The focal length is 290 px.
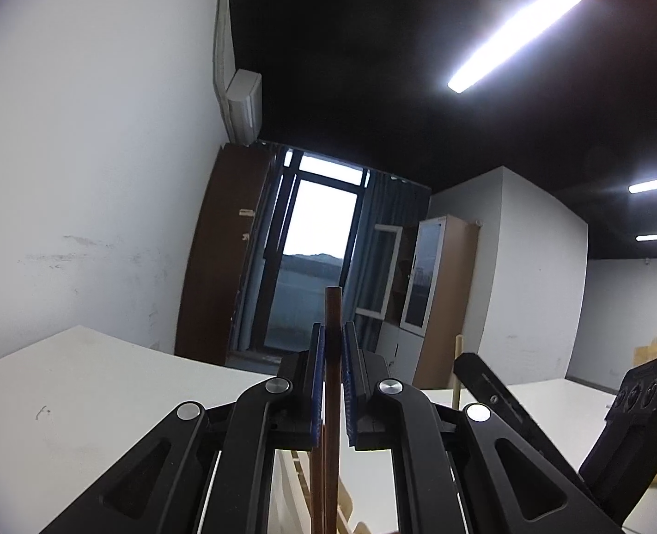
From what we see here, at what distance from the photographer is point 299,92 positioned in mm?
2053

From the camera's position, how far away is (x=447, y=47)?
4.106 feet

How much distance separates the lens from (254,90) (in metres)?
1.729

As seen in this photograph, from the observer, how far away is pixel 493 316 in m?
2.038

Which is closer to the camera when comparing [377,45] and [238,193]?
[377,45]

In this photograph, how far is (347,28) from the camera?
1.291 m

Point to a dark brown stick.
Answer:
(332, 309)

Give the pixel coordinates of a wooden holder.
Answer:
[351,527]

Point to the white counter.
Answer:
[74,402]

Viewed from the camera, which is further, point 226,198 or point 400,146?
point 400,146

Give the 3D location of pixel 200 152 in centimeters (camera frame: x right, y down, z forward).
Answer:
(-84.5, -75.1, 163.5)

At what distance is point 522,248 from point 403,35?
1974mm

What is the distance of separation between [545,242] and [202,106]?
3048mm

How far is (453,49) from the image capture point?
4.093 feet

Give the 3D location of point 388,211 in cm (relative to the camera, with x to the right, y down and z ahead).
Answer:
(69.7, -63.6, 320.1)

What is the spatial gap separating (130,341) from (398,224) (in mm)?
2877

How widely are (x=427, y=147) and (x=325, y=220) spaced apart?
1400 mm

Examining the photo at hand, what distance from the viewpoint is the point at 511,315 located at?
2073 millimetres

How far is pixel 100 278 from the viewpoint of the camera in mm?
833

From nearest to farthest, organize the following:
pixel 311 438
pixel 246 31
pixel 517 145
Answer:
pixel 311 438, pixel 246 31, pixel 517 145
